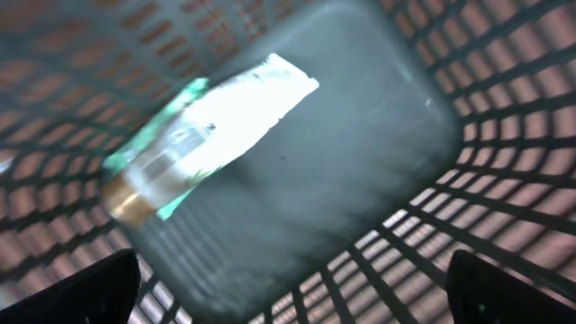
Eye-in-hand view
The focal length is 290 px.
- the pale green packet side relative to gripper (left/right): Left.
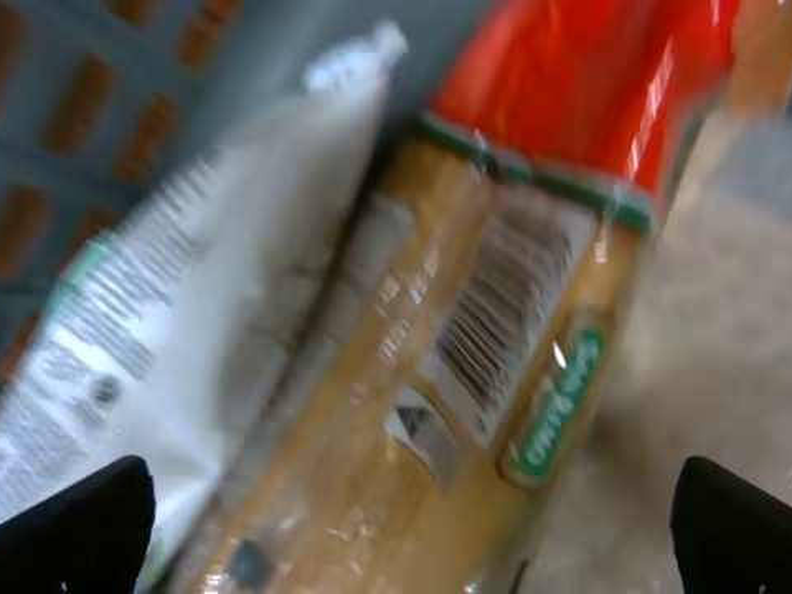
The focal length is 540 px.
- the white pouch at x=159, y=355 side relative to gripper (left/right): Left.
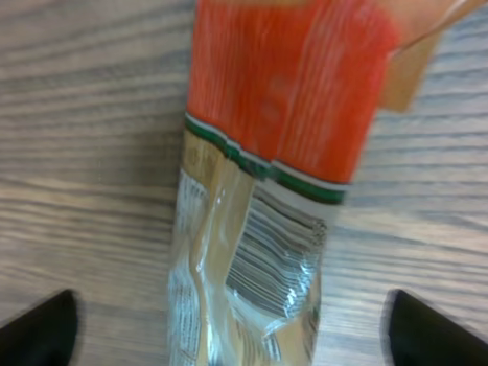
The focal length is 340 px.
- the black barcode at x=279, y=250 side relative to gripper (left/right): Right.
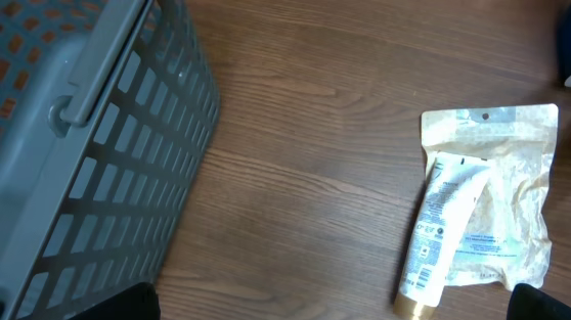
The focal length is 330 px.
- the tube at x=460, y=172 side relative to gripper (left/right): Right.
